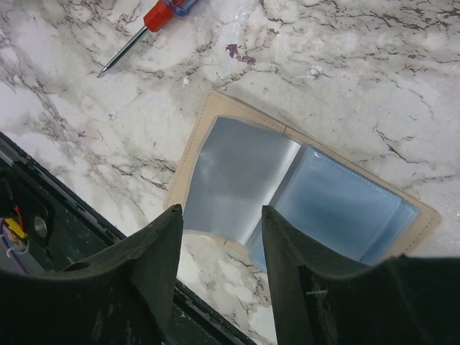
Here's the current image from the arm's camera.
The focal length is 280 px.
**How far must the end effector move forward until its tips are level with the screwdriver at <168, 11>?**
5.2 inches.

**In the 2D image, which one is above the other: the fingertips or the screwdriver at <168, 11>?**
The screwdriver at <168, 11>.

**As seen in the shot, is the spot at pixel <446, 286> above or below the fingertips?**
Below.

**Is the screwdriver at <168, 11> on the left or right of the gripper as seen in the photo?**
Left.

